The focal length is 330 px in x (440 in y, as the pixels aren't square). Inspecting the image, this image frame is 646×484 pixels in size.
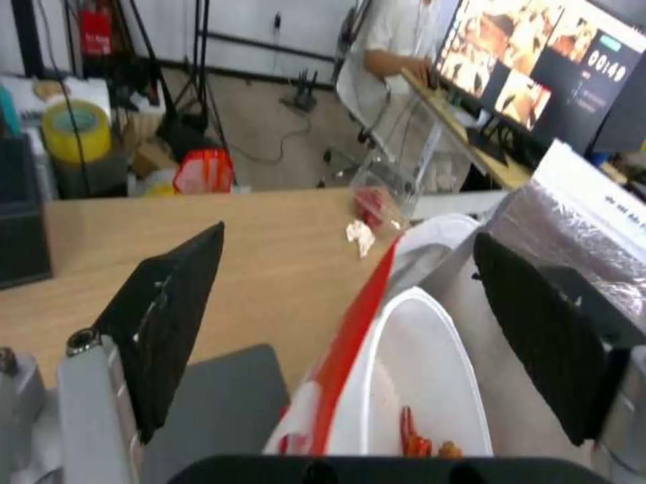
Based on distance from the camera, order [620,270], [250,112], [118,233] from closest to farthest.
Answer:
[620,270], [118,233], [250,112]

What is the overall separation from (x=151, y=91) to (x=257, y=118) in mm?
855

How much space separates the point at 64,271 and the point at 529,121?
4.795 feet

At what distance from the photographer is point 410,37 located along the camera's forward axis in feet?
6.064

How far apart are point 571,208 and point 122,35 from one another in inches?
98.19

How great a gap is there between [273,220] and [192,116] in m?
1.707

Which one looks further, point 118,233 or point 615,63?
point 615,63

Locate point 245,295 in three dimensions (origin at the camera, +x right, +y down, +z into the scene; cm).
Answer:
(-12.5, 6.3, 51.4)

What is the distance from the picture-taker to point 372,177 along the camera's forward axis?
0.748 metres

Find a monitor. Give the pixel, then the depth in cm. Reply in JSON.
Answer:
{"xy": [538, 68], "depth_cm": 119.7}

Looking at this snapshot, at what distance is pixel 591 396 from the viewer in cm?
7.6

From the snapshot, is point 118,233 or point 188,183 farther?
point 188,183

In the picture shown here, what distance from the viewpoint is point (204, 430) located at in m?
0.378

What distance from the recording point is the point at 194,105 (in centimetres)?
218.2

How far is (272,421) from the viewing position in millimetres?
410

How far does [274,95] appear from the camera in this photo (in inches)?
114.48

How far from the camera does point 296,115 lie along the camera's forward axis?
2.824 meters

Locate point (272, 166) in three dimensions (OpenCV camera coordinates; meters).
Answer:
(-0.359, -0.398, 2.262)
